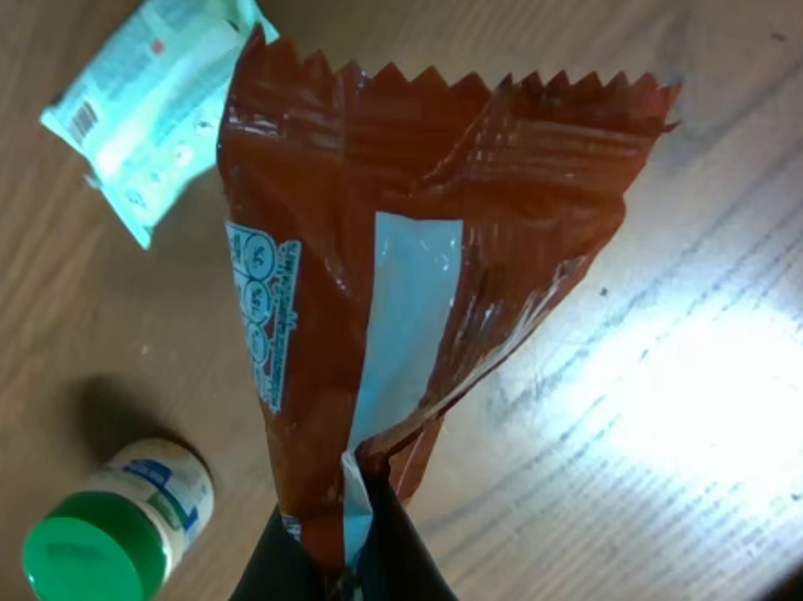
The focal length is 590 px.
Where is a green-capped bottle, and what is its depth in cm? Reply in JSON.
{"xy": [117, 538], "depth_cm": 27.3}
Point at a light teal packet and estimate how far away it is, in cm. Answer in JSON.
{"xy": [155, 100], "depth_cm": 27.0}
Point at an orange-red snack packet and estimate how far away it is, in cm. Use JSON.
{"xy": [424, 264], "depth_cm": 7.1}
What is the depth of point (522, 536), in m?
0.307
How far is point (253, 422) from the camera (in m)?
0.332
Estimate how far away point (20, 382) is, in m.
0.369
